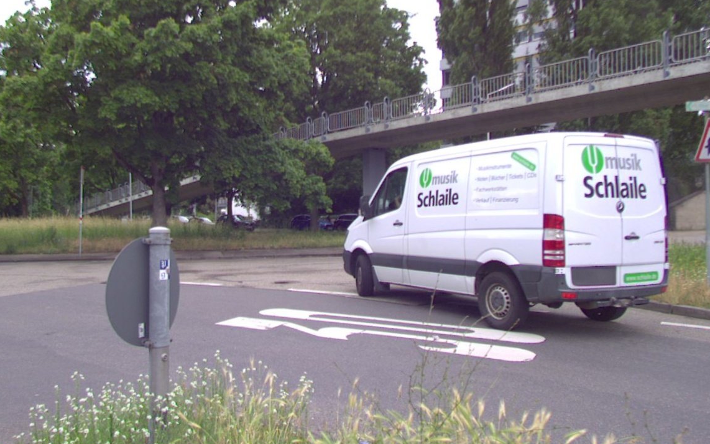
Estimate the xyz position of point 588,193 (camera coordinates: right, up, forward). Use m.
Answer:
(2.44, 0.29, 6.94)

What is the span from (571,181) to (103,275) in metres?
11.2

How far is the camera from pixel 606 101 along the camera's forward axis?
22454 millimetres

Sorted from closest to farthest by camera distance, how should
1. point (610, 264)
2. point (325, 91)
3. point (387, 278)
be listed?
1. point (610, 264)
2. point (387, 278)
3. point (325, 91)

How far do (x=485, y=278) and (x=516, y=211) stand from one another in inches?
37.6

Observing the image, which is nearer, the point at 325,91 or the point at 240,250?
the point at 240,250

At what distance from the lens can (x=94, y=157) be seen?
24225 mm

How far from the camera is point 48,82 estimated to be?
18.1 metres

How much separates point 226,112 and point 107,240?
354 inches

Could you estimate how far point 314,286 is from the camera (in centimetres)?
1214

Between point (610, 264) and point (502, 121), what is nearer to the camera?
point (610, 264)

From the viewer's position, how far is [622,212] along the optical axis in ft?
23.4

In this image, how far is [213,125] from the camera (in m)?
24.1

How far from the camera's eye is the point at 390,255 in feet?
32.1

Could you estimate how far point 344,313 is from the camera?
8976 mm

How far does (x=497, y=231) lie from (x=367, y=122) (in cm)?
2751

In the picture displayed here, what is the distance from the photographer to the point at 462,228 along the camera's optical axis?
331 inches

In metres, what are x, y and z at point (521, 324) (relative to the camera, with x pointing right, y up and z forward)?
(1.92, -1.17, 7.62)

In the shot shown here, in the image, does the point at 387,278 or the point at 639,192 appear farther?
the point at 387,278

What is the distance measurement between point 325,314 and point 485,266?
231cm

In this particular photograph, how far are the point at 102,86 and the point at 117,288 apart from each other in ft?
36.5

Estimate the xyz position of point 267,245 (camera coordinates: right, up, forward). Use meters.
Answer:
(-3.62, -0.92, 25.22)

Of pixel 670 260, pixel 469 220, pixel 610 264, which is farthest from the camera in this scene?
pixel 469 220
